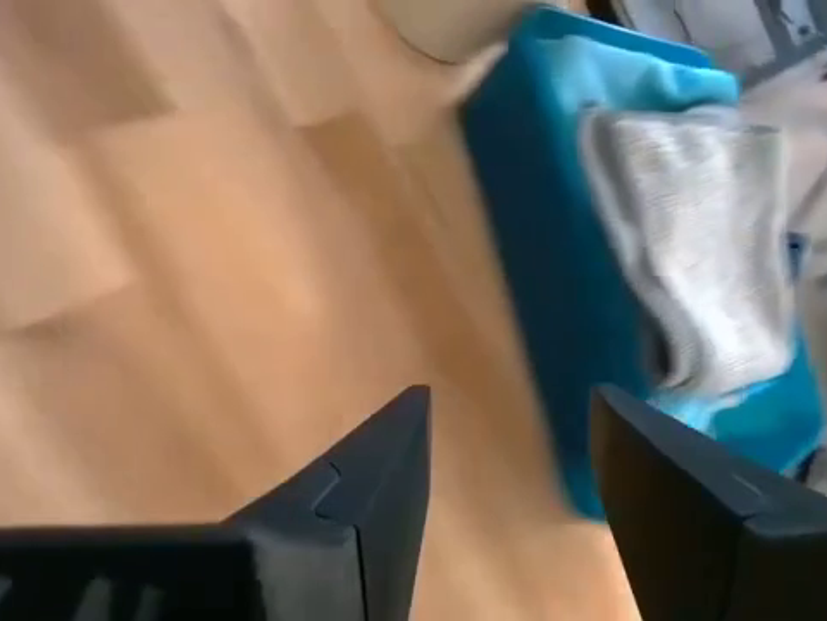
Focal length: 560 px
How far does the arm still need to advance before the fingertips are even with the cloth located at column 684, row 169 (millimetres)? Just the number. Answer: 184
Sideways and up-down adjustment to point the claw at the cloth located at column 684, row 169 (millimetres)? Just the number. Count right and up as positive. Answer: [+98, +26]
